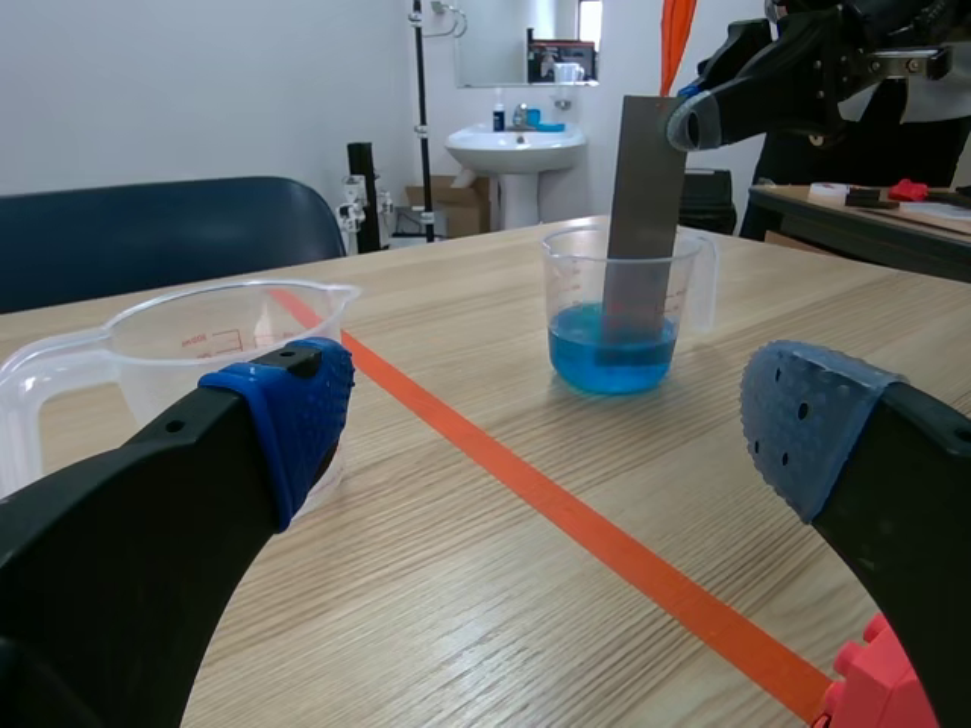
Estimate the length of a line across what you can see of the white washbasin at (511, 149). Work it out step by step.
Physical size: about 56.6 cm
Opposite edges: (448, 149), (580, 149)
Size in pixels = 580 - 448 = 132 px
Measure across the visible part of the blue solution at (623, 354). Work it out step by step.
Physical size: about 7.4 cm
Opposite edges: (550, 338), (670, 365)
Size in pixels = sqrt((670 - 550)^2 + (365 - 338)^2) = 123 px
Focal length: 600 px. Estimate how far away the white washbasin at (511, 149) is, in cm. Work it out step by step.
Depth = focal length * physical size / size in pixels = 600 * 56.6 / 132 = 257.3 cm
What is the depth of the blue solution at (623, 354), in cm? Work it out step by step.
Depth = focal length * physical size / size in pixels = 600 * 7.4 / 123 = 36.1 cm
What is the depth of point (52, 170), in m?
1.789
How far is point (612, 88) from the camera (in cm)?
260.9
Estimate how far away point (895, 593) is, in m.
0.085
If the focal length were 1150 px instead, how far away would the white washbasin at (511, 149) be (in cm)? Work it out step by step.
Depth = focal length * physical size / size in pixels = 1150 * 56.6 / 132 = 493.1 cm
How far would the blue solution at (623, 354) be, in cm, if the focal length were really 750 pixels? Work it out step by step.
Depth = focal length * physical size / size in pixels = 750 * 7.4 / 123 = 45.1 cm
